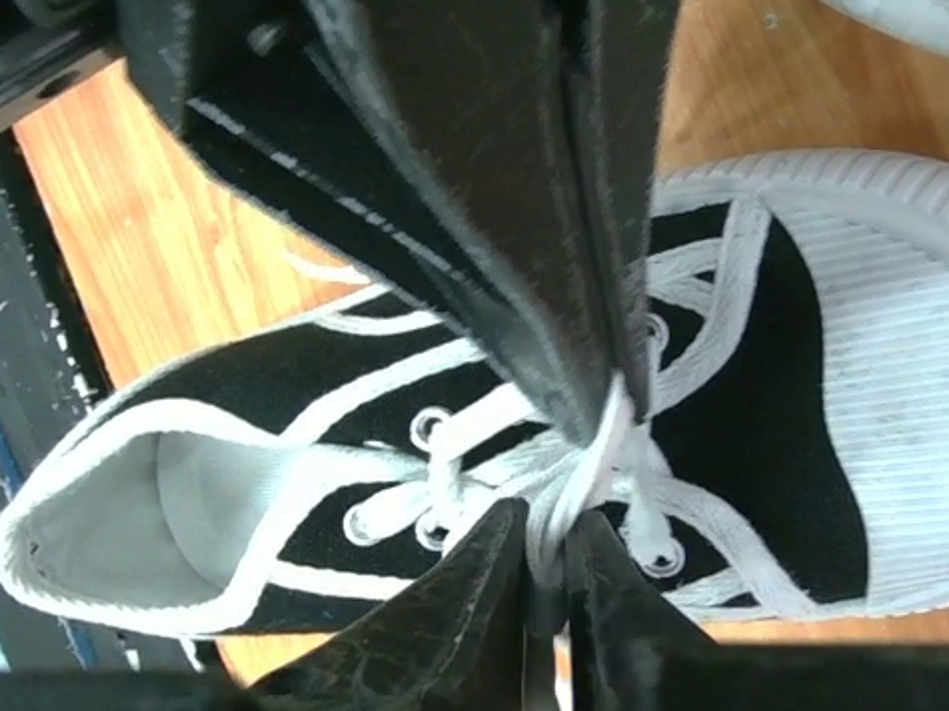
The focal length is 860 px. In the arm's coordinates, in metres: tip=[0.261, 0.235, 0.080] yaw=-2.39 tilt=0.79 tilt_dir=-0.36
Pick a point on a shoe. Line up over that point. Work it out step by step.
Shoe: at (886, 452)
Going straight down, the gripper lands at: (674, 445)
Gap right in the image ~ 0.053 m
Gap up in the image ~ 0.012 m
Image right, in the arm's axes = (cos(yaw), sin(yaw)) = (cos(-2.39), sin(-2.39)) = (-0.731, -0.683)
Image up, in the arm's axes = (-sin(yaw), cos(yaw)) = (0.683, -0.731)
Move = gap right * image right + gap up * image up = 0.053 * (-0.731, -0.683) + 0.012 * (0.683, -0.731) = (-0.031, -0.045) m
Goal = tip + move = (0.261, 0.235) + (-0.031, -0.045) = (0.230, 0.190) m
Length of the move = sqrt((-0.031)**2 + (-0.045)**2) = 0.055 m
Lined up to begin with (within 0.02 m)? 0.055 >= 0.02, so no
